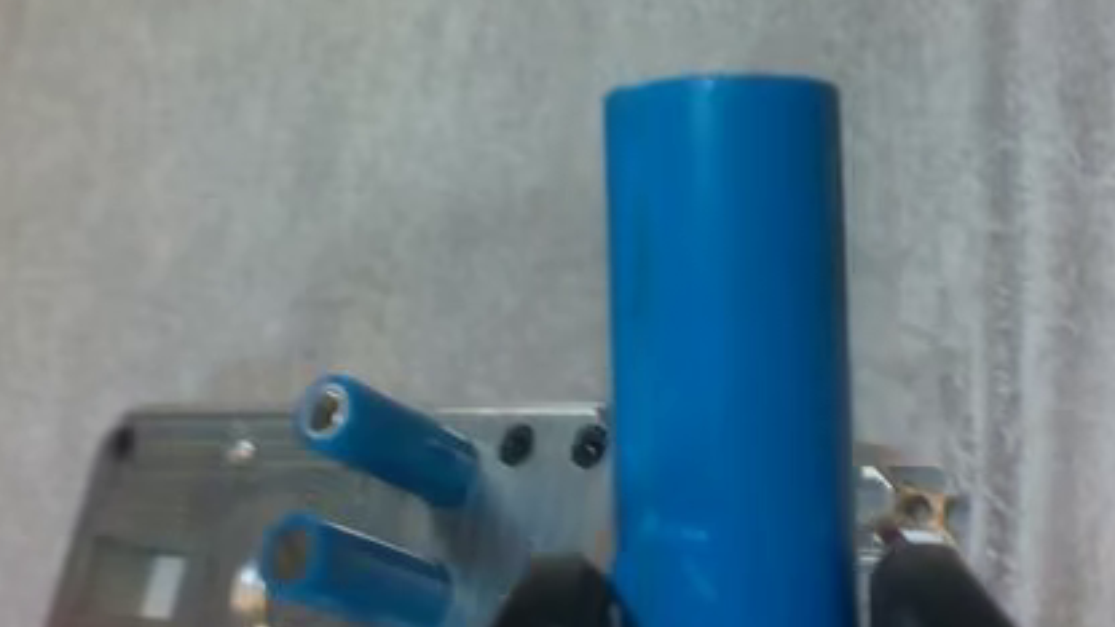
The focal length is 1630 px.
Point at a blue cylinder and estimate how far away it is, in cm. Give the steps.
Pixel: (725, 164)
Edges: (614, 438), (847, 429)
Size in the image = √((847 − 614)² + (438 − 429)²) = 233 px
True size ≈ 1.5 cm
Depth = focal length × true size / size in the image = 1630 × 1.5 / 233 = 10.5 cm
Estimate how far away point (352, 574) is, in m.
0.365
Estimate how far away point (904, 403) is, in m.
0.414
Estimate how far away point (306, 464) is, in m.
0.432
